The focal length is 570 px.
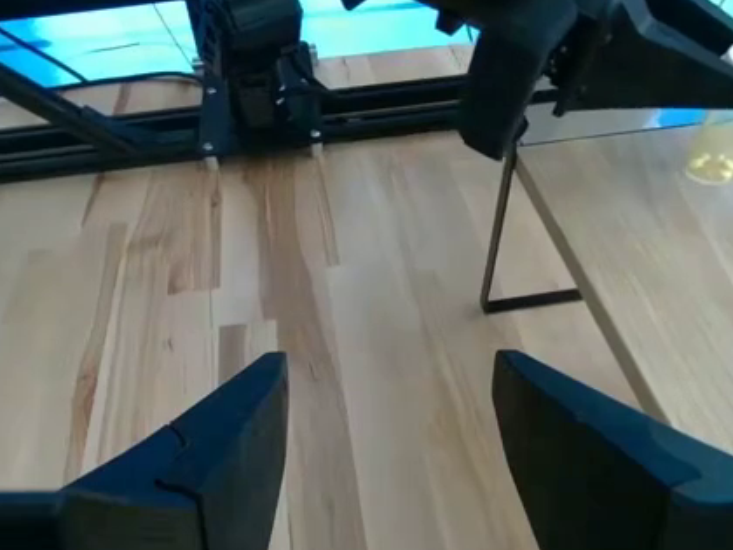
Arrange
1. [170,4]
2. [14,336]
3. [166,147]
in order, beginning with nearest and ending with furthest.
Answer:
[14,336], [166,147], [170,4]

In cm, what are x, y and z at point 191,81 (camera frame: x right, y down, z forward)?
(-21.3, -23.5, 67.8)

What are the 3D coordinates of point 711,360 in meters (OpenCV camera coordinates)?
(0.139, 0.035, 0.232)

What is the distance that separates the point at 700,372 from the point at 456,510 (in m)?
0.17

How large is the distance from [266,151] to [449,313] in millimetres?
264

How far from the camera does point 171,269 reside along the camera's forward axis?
0.47 meters

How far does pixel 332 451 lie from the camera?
362 mm

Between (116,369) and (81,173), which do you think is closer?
(116,369)

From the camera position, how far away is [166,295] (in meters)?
0.45

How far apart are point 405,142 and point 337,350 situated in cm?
26.4

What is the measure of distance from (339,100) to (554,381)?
557 millimetres

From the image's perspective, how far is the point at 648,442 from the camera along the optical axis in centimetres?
7.0

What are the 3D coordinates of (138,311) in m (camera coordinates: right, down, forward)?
(-0.181, 0.029, 0.442)

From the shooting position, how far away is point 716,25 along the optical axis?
0.880 feet

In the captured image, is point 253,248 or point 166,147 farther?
point 166,147

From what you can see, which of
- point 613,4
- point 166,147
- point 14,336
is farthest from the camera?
point 166,147

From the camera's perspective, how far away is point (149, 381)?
1.308ft

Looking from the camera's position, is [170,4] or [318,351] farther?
[170,4]

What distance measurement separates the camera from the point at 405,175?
548 millimetres

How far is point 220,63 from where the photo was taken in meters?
0.49

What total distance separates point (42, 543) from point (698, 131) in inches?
13.63

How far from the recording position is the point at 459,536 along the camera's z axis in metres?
0.33

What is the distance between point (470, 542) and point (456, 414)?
8.1 cm
